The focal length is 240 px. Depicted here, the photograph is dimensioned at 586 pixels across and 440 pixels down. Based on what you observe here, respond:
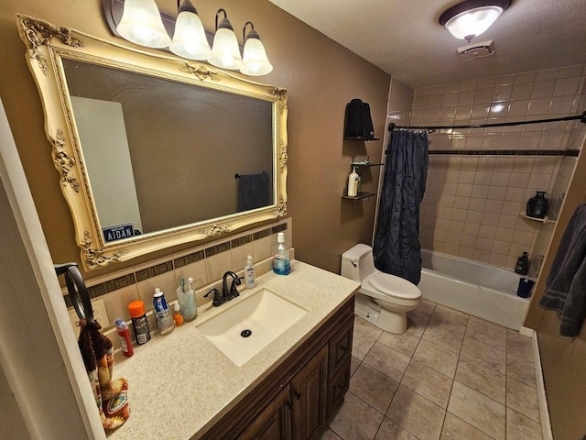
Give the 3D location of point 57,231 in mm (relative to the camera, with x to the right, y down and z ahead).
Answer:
(-735, 36, 758)

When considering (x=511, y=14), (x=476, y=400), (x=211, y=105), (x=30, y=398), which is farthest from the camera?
(x=476, y=400)

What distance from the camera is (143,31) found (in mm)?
774

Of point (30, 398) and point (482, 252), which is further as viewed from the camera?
point (482, 252)

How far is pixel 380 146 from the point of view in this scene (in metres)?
2.35

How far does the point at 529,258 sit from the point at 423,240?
0.98 m

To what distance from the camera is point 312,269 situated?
4.98 ft

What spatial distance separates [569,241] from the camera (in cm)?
142

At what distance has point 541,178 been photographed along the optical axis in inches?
90.7

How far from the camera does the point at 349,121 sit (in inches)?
71.1

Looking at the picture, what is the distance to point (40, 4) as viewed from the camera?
2.19 feet

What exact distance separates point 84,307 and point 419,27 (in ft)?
6.49

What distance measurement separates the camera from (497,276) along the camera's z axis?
262 centimetres

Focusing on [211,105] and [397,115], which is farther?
[397,115]

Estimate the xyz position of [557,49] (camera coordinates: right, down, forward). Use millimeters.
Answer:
(1860, -1196, 1711)

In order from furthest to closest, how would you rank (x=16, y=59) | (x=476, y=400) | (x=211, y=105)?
(x=476, y=400)
(x=211, y=105)
(x=16, y=59)

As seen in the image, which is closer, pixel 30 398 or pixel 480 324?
pixel 30 398

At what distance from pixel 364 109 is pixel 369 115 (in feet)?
0.20

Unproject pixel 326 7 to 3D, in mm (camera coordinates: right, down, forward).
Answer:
(170, -1080, 1238)

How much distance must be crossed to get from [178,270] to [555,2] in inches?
86.2

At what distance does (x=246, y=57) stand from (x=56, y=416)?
1.20 m

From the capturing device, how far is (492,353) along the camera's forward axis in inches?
75.6

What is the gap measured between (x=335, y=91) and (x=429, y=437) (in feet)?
7.16
